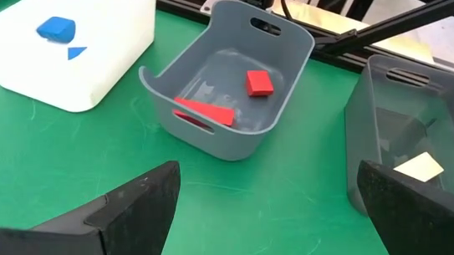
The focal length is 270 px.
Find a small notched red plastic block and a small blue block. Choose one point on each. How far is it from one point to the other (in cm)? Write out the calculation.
Small notched red plastic block: pixel (260, 89), depth ≈ 35.3 cm
Small blue block: pixel (55, 30), depth ≈ 34.5 cm
Offset in the image plane ≈ 27.5 cm
Depth offset = 35.3 - 34.5 = 0.8 cm
Total distance = √(offset in the image plane² + depth offset²) = √(27.5² + 0.8²) = 27.5 cm
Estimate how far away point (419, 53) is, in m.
0.513
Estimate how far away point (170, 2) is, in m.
0.440
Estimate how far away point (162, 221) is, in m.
0.090
